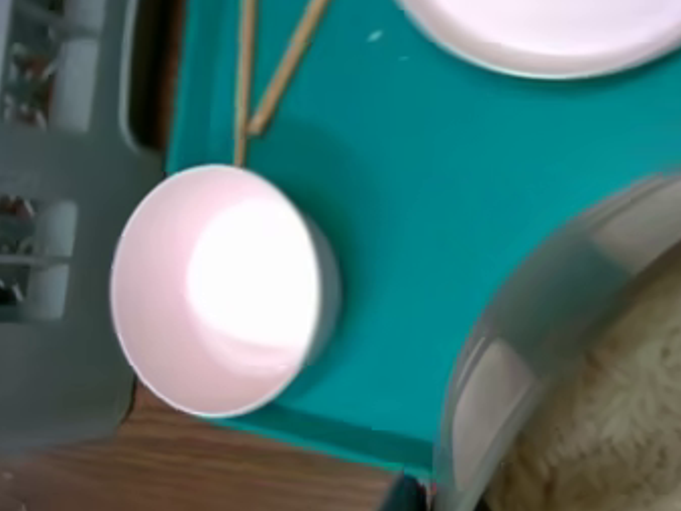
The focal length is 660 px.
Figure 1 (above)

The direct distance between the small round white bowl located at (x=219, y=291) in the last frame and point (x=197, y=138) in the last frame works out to 88 millimetres.
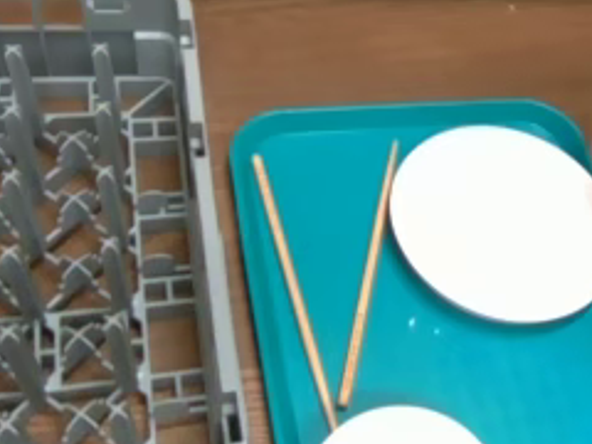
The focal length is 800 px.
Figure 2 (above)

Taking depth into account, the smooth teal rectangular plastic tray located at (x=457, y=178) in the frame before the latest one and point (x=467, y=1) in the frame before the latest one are 84 millimetres apart.
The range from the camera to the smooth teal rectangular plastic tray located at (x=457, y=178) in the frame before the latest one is 318 millimetres.
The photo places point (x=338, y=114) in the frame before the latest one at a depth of 348 millimetres.
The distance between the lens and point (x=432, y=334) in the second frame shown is 570 millimetres.
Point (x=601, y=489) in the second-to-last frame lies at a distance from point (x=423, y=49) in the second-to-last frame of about 257 millimetres.
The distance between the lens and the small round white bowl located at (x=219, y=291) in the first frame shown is 363 millimetres.
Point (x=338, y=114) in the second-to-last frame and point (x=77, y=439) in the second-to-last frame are 236 millimetres apart.
